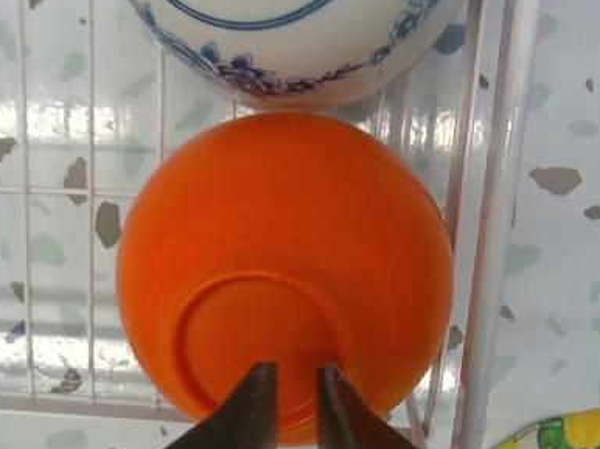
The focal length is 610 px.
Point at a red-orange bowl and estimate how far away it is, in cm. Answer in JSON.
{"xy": [285, 243], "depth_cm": 15.6}
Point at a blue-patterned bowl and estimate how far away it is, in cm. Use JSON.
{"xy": [299, 14], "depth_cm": 15.7}
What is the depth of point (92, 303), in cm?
28.4
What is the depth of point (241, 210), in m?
0.161
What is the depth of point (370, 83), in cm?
18.7
